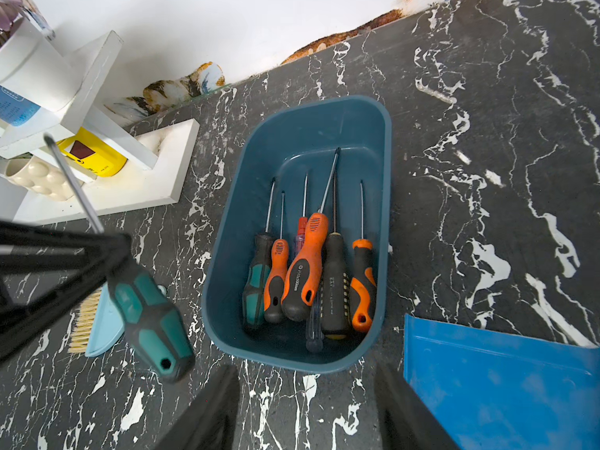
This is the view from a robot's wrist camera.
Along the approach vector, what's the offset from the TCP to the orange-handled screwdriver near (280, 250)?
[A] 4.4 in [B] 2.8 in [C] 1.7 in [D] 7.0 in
D
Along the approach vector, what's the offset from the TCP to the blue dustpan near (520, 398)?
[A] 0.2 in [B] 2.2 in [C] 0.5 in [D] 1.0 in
B
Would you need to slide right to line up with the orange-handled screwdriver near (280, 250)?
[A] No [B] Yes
A
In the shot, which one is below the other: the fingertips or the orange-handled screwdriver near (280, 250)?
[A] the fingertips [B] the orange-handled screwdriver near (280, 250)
A
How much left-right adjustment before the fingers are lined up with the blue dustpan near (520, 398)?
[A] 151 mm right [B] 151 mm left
A
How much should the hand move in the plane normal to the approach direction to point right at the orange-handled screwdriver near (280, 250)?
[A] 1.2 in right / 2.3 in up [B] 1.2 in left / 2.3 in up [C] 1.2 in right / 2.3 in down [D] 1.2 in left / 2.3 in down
D
